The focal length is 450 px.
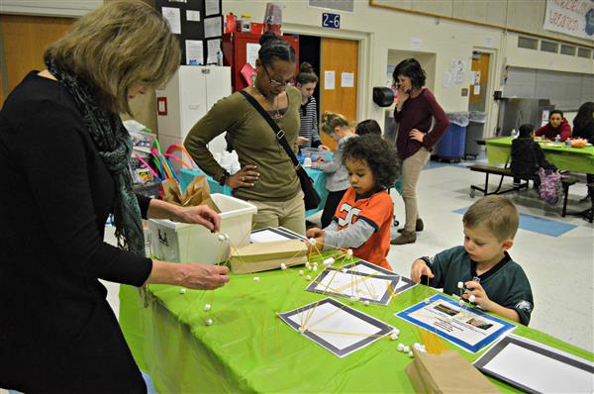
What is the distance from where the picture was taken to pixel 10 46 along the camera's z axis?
434cm

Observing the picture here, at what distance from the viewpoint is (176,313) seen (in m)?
1.42

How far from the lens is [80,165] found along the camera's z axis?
96 centimetres

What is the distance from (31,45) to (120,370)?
14.4ft

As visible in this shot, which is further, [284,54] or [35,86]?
[284,54]

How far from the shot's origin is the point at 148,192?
438 cm

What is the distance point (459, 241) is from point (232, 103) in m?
3.12

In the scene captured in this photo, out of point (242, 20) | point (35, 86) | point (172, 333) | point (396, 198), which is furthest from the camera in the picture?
point (396, 198)

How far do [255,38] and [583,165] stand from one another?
4.03 metres

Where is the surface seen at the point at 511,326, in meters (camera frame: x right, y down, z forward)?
(0.63, 0.38, 1.32)

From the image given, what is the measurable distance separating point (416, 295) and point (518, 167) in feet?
15.4

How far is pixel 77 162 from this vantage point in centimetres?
95

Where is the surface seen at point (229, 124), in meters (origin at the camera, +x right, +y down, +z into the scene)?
(-0.32, -0.34, 2.10)

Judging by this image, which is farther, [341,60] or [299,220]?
[341,60]

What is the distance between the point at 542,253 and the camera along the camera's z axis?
4.11m

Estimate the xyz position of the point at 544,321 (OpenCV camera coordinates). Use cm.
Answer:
(160, 80, 290)

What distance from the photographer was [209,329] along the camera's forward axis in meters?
1.31

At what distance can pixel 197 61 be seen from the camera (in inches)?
191

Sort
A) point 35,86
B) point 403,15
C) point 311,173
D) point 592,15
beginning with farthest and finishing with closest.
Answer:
1. point 592,15
2. point 403,15
3. point 311,173
4. point 35,86

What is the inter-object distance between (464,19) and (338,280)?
27.8 feet

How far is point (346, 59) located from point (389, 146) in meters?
5.32

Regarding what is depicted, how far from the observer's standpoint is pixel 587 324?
2883 millimetres

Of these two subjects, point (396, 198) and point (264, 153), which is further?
point (396, 198)
